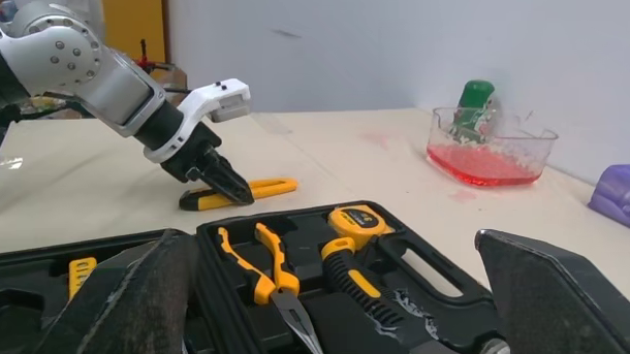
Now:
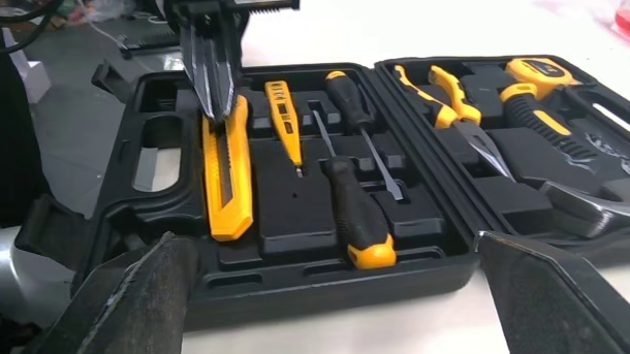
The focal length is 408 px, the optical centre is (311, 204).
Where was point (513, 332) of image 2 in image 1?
on the gripper
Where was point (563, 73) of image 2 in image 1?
[377, 222]
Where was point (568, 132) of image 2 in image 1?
[378, 294]
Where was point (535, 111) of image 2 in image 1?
[350, 271]
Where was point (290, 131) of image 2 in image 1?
hidden
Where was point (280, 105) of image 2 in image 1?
hidden
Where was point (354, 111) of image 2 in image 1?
hidden
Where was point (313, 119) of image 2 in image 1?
hidden
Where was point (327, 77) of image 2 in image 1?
hidden
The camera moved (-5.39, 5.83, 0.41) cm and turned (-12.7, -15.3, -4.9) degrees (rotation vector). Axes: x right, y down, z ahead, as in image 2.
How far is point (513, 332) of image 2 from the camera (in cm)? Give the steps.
Match in image 1: it moves with the camera, so can't triangulate
Estimated depth ≈ 8.4 cm
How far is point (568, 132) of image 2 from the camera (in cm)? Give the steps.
Match in image 1: (378, 294)
Lens distortion: small
With the camera's turn undone = (378, 294) rotated by (12.7, 15.3, 4.9) degrees = (490, 216)
Disparity in y = 216 − 132 = 84 px
Pixels from centre = 216 − 204 = 12 px
Depth = (focal length × move down − pixels from centre × move ahead) ÷ disparity = (408 × 5.83 − 12 × 0.41) ÷ 84 = (2378.64 − 4.92) ÷ 84 = 2373.72 ÷ 84 = 28.3 cm
